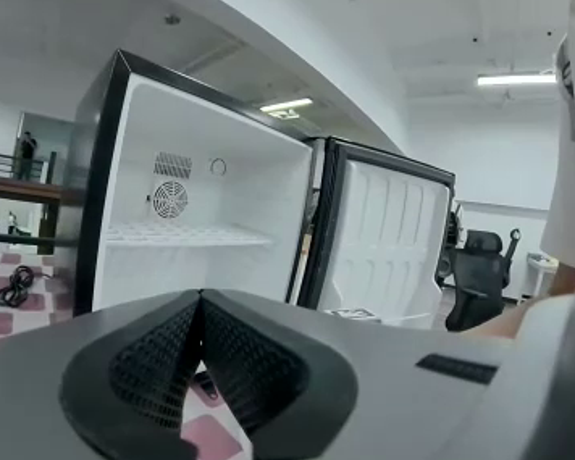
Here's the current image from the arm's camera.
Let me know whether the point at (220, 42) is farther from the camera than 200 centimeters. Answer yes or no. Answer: yes
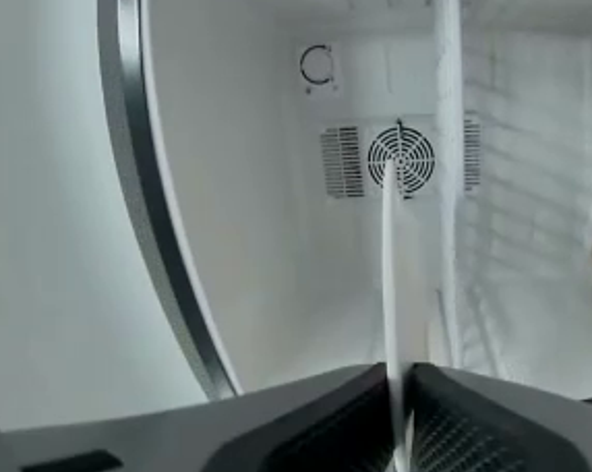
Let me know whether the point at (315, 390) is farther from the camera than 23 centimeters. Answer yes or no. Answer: no
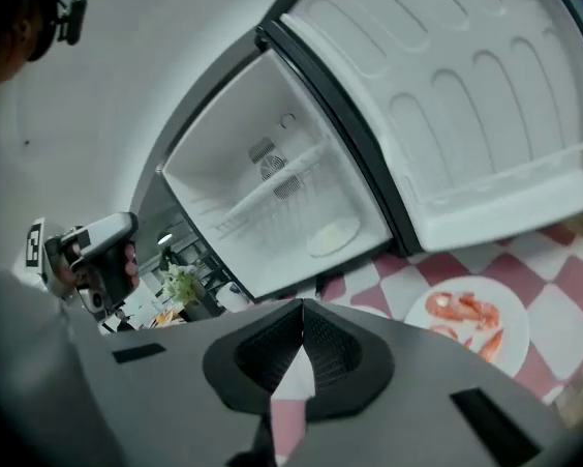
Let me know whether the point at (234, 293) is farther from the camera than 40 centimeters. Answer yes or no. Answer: yes
